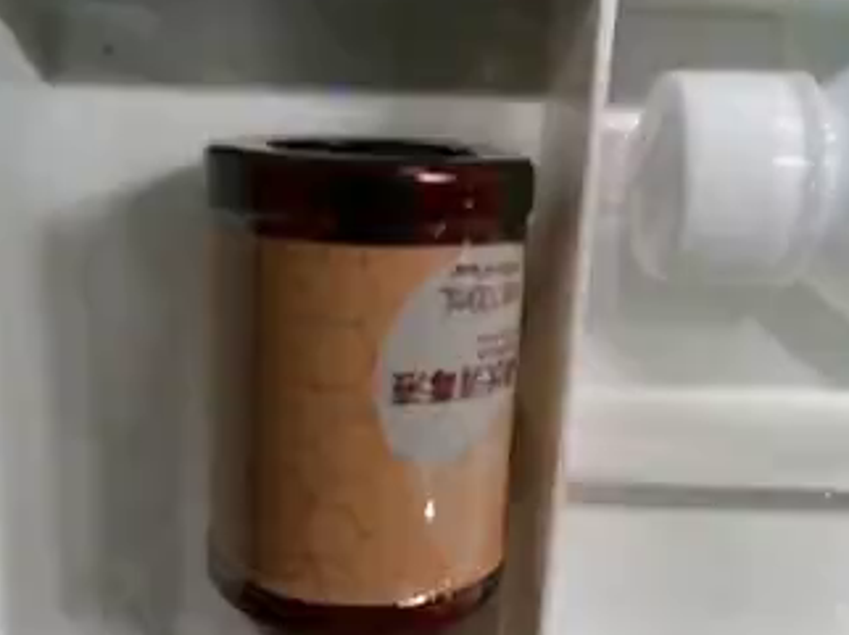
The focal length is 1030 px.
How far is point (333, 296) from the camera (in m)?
0.124
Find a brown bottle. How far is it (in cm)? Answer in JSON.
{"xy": [370, 256], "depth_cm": 12.2}
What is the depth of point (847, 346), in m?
0.171
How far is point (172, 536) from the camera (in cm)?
17.6
